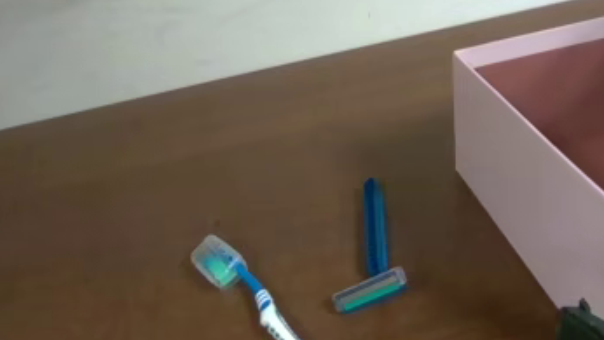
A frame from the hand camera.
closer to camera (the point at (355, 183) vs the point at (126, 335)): the point at (126, 335)
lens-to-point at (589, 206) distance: 24.2 cm
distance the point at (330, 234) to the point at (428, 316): 9.0 cm
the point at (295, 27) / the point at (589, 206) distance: 42.1 cm
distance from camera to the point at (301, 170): 44.7 cm
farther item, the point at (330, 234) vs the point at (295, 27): the point at (295, 27)
